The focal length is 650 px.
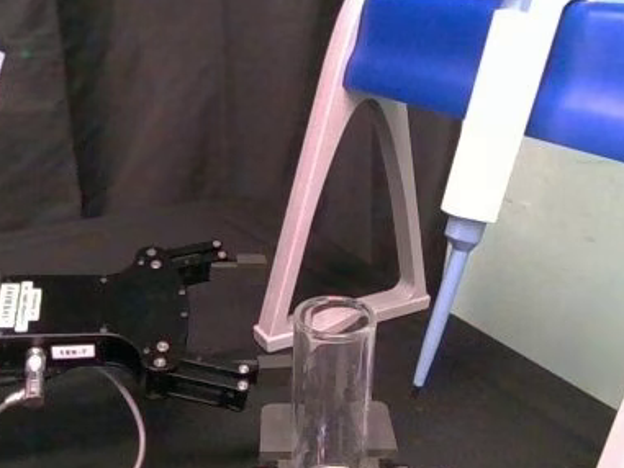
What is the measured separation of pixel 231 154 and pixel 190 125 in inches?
2.76

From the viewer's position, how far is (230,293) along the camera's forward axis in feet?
1.965

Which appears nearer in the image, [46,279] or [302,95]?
[46,279]

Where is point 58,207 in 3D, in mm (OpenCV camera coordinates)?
(-299, -32, 740)

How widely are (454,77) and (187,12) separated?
1.465ft

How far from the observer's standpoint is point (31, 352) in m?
0.311

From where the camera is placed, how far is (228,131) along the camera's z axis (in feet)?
2.674

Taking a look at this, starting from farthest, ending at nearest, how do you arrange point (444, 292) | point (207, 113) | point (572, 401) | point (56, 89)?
point (207, 113) > point (56, 89) > point (572, 401) > point (444, 292)

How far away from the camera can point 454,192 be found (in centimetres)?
32.9

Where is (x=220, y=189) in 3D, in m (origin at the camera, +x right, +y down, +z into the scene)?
(-0.122, -0.060, 0.844)

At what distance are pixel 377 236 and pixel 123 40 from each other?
443 mm

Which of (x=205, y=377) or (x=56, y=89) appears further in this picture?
(x=56, y=89)

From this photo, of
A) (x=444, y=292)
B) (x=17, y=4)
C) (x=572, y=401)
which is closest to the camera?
(x=444, y=292)

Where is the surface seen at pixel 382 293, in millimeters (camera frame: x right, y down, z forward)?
(64, 55, 606)

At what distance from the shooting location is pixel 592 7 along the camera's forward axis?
1.017 feet

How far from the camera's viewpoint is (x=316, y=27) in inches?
31.19

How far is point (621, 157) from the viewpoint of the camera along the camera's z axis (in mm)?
294

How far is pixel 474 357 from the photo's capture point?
1.743 ft

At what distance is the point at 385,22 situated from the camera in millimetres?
430

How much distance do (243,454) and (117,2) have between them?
20.13 inches

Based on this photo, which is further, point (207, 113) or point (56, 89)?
point (207, 113)

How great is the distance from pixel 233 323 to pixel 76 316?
0.788 feet

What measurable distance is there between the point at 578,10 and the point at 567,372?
66.9cm
